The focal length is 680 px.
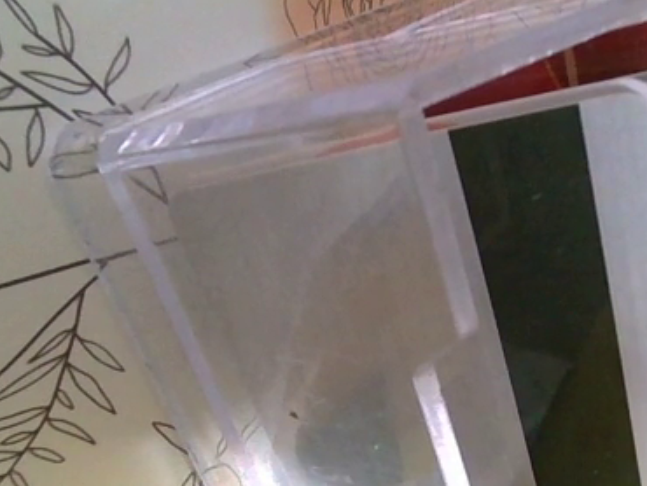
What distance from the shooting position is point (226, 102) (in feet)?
0.292

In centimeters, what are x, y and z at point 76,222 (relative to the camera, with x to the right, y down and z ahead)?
(-3.0, -0.2, 8.6)

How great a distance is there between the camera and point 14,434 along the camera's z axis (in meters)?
0.085

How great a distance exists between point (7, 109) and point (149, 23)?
0.020m

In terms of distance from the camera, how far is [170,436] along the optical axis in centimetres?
9.6

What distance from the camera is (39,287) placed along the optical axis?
0.278 ft

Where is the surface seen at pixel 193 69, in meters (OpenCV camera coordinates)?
(-0.017, -0.023, 0.092)

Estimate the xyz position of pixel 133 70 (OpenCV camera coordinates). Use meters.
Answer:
(-0.023, -0.021, 0.088)

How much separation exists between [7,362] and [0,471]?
0.045ft

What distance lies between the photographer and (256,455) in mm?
103

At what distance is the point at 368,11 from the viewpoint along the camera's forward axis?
10.6 cm

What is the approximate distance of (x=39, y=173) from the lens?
8.3cm

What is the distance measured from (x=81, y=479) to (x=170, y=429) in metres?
0.013

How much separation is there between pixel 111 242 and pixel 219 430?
3.2 cm

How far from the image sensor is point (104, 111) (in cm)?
8.7

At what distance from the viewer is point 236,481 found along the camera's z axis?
10.3 centimetres
